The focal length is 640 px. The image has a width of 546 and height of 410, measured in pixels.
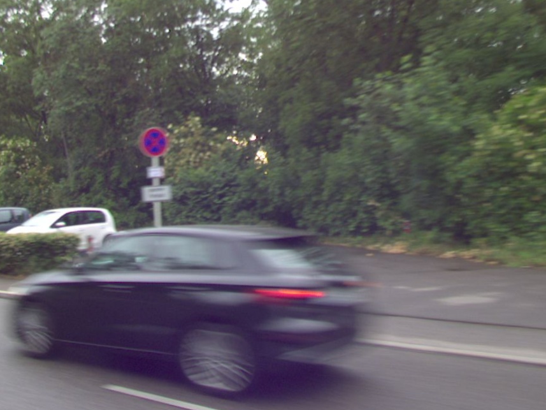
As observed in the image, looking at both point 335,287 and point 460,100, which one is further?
point 460,100

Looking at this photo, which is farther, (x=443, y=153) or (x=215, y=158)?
(x=215, y=158)

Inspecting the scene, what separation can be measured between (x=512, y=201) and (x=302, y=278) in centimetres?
1240

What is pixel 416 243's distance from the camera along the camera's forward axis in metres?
18.9

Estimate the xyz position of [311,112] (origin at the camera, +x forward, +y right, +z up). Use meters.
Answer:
(24.14, 1.39, 3.36)

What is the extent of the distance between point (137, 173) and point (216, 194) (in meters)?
10.8

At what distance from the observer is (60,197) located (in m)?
36.1

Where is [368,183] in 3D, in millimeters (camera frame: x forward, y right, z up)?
(20524, 2948, 666)

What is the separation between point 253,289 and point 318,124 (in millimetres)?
19324

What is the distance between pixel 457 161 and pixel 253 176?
10.1 meters

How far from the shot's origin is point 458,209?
18.0 m

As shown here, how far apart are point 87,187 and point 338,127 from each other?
708 inches

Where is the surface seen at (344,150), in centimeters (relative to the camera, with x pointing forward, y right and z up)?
(2252, 244, 184)

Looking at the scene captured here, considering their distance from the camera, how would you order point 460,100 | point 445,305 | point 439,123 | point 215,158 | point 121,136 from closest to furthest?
point 445,305
point 439,123
point 460,100
point 215,158
point 121,136

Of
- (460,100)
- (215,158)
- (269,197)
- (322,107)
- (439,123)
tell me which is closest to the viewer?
(439,123)

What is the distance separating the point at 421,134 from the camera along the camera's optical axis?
64.1 ft

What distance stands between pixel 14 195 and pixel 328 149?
2261 cm

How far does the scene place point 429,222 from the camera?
1898cm

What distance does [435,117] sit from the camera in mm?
17062

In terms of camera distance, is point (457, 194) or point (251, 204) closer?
point (457, 194)

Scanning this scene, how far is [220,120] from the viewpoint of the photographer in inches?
1439

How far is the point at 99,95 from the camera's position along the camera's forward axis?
3266 centimetres

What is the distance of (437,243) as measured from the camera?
60.6 ft
